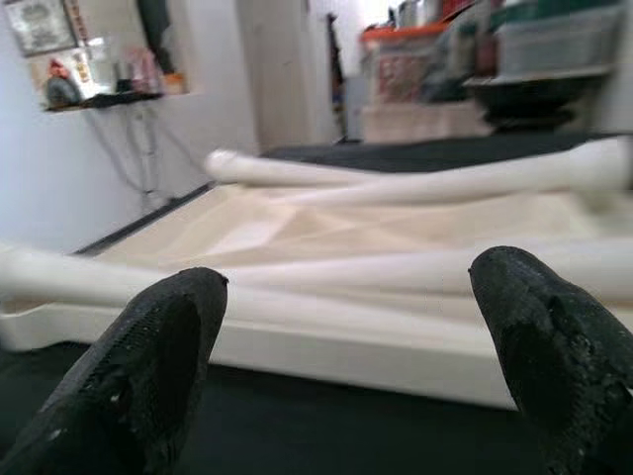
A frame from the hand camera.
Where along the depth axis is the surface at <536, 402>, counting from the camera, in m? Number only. 0.07
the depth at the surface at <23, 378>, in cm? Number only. 27
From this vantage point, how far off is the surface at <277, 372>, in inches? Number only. 9
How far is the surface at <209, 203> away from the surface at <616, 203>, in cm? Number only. 46
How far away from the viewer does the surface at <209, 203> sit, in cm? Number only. 54
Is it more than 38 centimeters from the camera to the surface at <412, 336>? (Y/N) N
